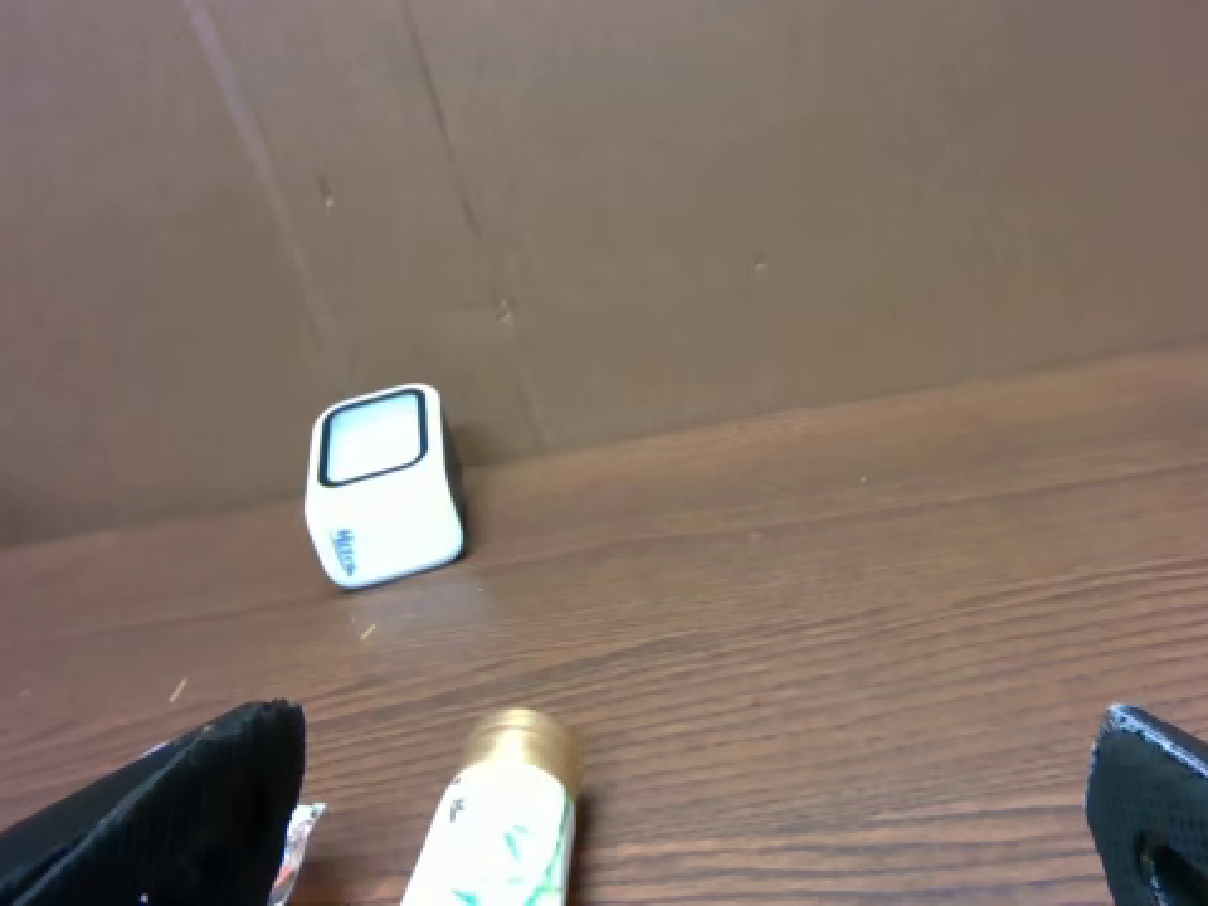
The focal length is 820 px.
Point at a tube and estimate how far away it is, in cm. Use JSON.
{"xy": [492, 859], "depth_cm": 26.2}
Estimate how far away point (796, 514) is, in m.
0.50
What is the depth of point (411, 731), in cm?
39.4
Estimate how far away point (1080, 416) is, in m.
0.54
